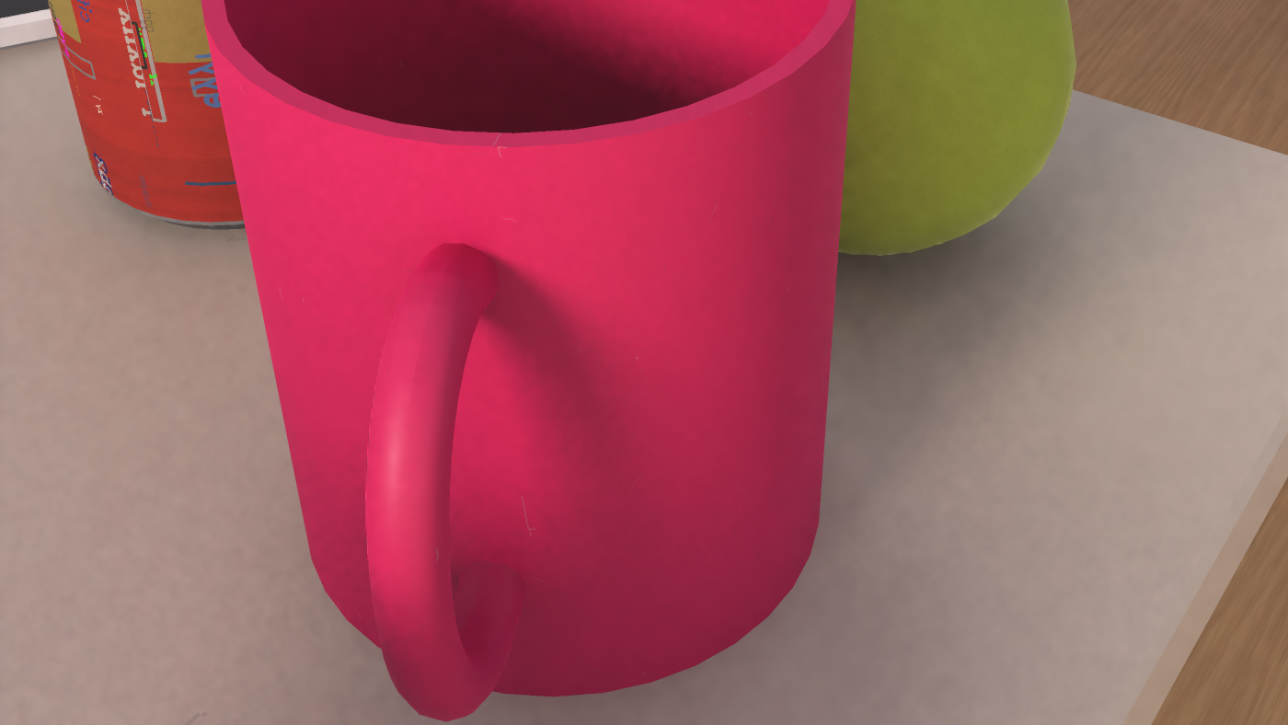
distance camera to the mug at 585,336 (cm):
23.1
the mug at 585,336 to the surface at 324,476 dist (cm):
5.9
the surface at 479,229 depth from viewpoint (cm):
21.9
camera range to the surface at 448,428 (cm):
20.7
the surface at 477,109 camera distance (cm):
30.7
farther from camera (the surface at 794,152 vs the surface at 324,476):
surface at 324,476
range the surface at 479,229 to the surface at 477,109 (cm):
9.2
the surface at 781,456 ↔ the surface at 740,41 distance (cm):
6.8
